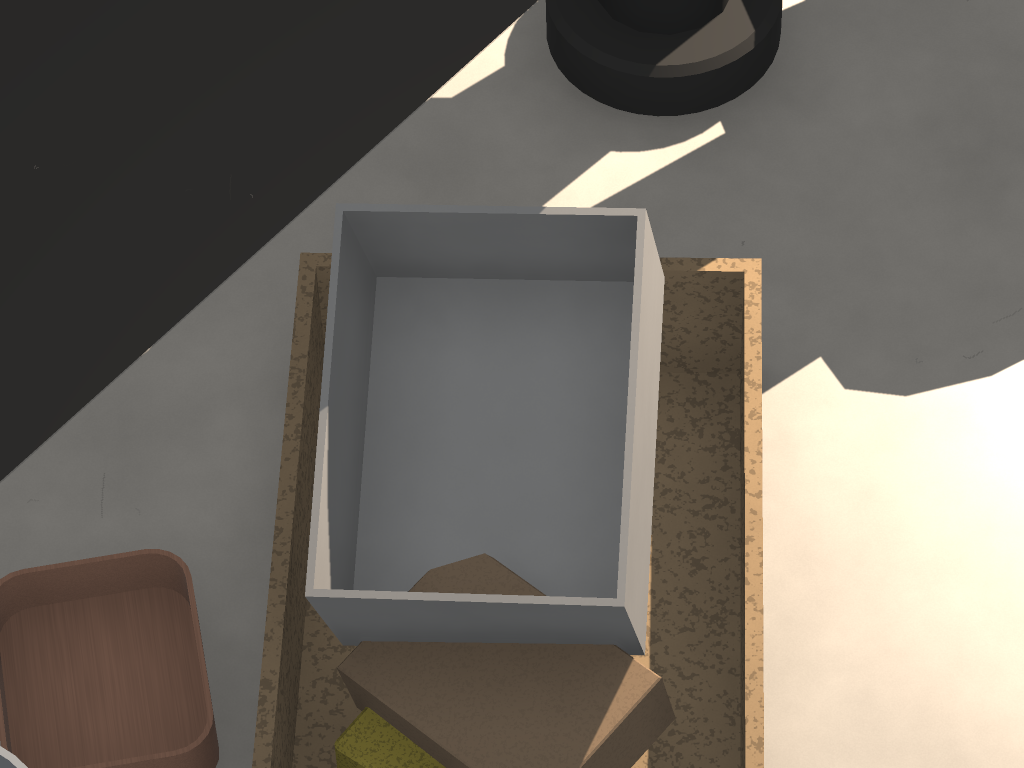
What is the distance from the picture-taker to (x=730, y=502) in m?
1.588

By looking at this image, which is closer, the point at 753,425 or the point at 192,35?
the point at 753,425

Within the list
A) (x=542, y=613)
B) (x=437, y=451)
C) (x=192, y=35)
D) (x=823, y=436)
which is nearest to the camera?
(x=542, y=613)

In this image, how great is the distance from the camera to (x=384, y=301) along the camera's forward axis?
153.4 cm

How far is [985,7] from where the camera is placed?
5.799 ft

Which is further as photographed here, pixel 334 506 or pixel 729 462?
pixel 729 462

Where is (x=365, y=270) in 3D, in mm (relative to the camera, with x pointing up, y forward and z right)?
(47, 1511, -61)

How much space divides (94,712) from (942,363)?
410mm

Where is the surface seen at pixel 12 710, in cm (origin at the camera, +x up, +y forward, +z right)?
(-13.7, 153.1, -21.0)

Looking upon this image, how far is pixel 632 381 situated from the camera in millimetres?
1422

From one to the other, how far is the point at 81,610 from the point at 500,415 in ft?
0.669

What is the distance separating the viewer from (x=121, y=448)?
161.7 centimetres

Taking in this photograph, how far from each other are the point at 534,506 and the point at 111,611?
0.196 meters

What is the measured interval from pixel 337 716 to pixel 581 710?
0.126 m

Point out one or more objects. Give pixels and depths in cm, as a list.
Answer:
- box [509, 691]: 146.1 cm

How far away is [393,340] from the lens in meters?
1.529

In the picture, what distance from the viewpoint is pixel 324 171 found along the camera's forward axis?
287.7 centimetres

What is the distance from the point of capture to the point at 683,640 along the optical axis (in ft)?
5.067
